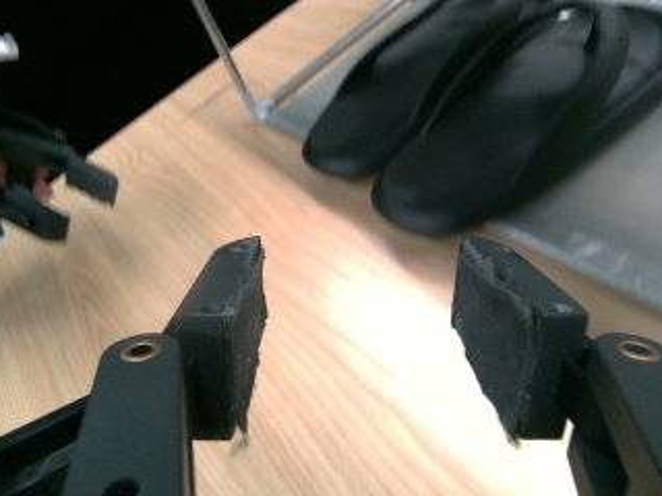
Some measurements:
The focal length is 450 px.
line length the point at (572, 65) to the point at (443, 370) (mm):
224
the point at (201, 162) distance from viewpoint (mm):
452
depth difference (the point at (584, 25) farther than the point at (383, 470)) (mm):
94
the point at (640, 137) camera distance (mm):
302
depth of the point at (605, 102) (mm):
288
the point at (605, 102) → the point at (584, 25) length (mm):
78
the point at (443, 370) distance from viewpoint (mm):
252
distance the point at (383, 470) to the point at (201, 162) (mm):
338
